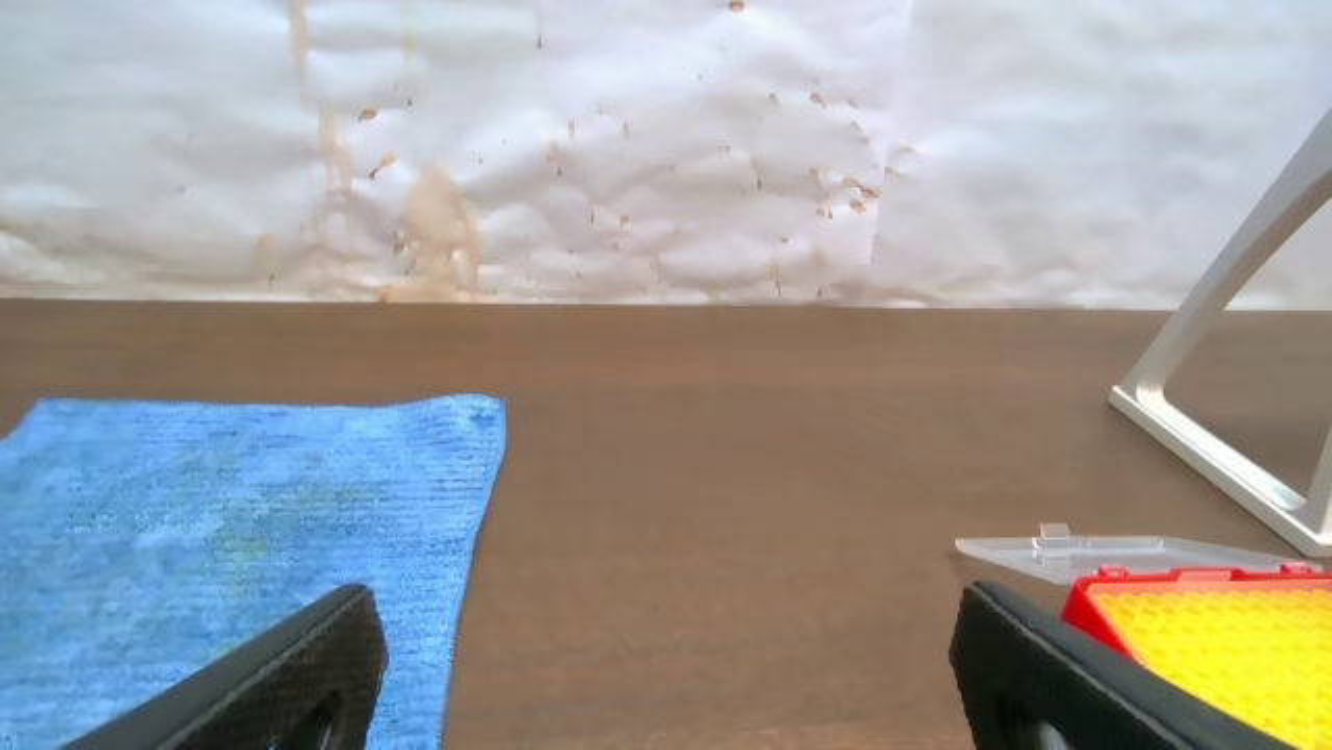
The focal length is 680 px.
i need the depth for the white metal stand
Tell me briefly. Depth: 41.3cm.
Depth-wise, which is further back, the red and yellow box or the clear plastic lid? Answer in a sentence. The clear plastic lid is the farther one.
